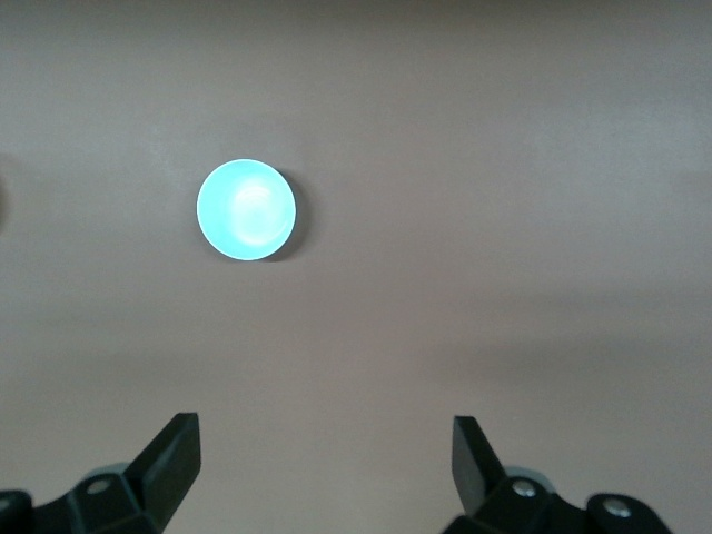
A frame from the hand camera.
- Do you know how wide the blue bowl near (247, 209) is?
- around 121 millimeters
